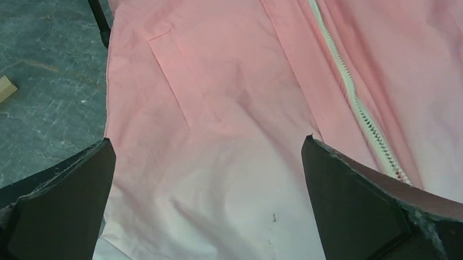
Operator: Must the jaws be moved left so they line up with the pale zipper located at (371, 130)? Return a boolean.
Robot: False
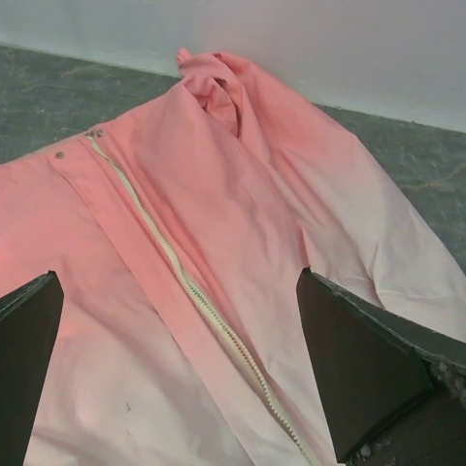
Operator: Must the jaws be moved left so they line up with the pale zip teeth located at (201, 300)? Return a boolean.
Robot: False
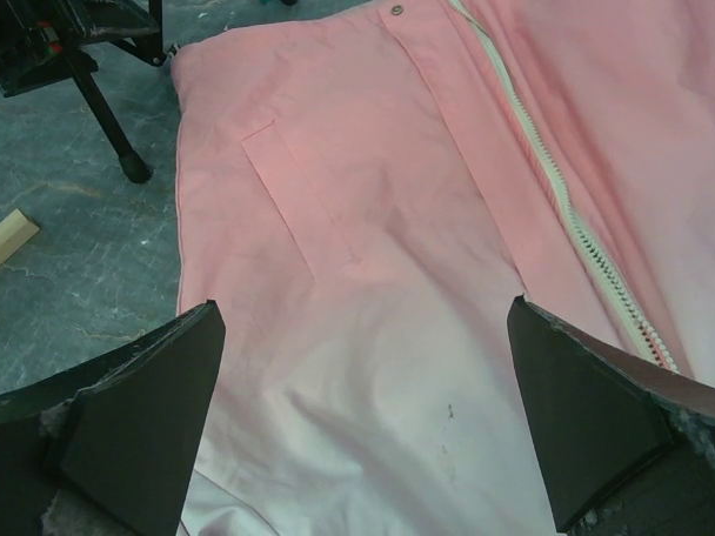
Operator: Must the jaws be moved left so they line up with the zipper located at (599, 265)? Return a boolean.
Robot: False
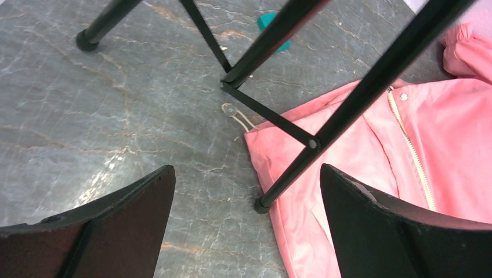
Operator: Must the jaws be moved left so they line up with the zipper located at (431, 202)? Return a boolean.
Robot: False
